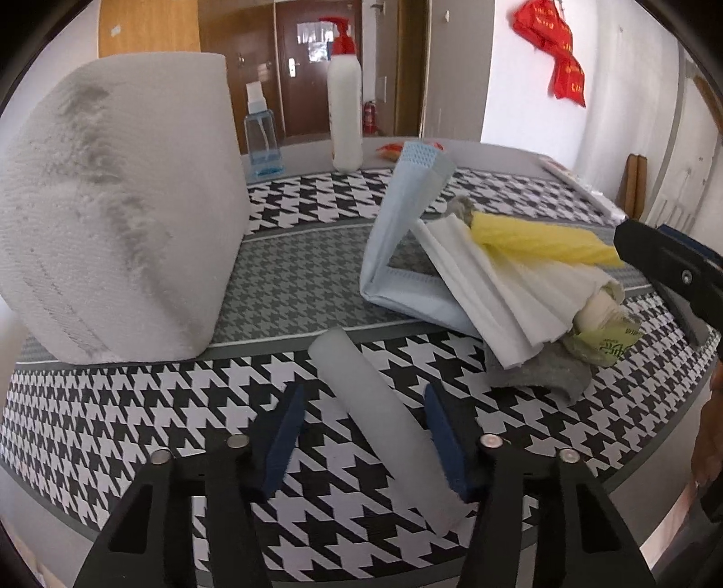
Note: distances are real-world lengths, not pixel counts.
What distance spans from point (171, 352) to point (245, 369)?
4.7 centimetres

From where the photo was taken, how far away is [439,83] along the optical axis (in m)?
1.260

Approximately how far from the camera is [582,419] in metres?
0.113

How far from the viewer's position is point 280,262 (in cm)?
19.5

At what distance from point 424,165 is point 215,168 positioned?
0.441 ft

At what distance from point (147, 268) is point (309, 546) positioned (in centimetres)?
13.3

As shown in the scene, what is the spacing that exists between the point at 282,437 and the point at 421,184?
0.433 ft

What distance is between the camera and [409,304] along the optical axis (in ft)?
0.481

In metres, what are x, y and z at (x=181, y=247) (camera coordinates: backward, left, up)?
(-0.114, 0.090, 0.033)

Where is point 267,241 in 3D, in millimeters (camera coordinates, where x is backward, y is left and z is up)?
(-214, 79, 60)

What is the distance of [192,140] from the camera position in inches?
4.37

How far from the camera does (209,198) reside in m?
0.144

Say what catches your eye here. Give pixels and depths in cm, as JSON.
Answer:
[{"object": "white foam roll", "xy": [384, 421], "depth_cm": 11.4}]

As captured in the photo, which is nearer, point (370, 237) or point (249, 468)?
point (249, 468)

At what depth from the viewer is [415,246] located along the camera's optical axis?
205 mm

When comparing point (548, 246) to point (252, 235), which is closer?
point (548, 246)

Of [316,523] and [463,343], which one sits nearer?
[316,523]

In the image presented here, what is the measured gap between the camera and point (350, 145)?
277 mm
